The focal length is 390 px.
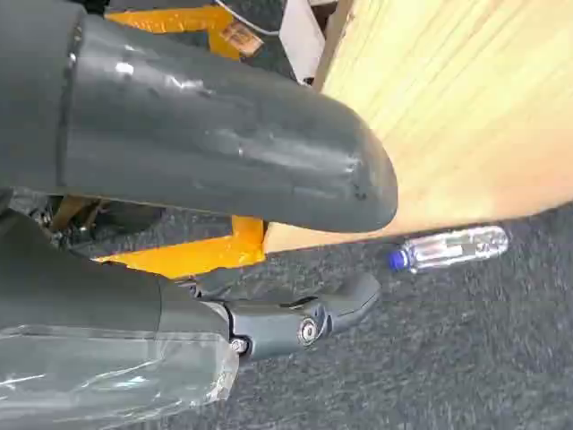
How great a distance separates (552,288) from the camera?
0.762 meters

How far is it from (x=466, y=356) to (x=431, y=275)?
155 millimetres

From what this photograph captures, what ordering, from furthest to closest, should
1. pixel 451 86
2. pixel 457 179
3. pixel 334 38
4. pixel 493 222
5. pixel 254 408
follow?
pixel 493 222, pixel 254 408, pixel 457 179, pixel 451 86, pixel 334 38

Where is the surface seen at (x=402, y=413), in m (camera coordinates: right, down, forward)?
(0.195, 0.336, 0.654)

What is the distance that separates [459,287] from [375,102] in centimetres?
60.4

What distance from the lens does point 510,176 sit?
0.474m

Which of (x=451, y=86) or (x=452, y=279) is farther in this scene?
(x=452, y=279)

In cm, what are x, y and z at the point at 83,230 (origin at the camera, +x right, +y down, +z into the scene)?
(-35.0, 2.7, 65.5)

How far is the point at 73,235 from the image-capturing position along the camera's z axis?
65.5 cm

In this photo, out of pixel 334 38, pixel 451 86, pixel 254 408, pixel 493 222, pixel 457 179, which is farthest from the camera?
pixel 493 222

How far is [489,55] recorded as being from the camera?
21.8 cm

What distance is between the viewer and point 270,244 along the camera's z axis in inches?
26.11

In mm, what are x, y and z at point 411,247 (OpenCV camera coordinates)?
(230, 61, 723)

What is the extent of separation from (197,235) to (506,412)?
627 millimetres

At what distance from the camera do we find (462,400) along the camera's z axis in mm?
672

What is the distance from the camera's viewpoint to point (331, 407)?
64.5 centimetres

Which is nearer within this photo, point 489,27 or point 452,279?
point 489,27

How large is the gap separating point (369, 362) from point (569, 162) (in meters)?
0.432

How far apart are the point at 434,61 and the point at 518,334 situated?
2.270 feet

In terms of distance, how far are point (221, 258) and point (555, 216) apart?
2.275ft

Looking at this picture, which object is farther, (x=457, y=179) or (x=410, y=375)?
(x=410, y=375)

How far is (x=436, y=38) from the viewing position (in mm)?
196

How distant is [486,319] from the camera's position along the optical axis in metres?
0.729
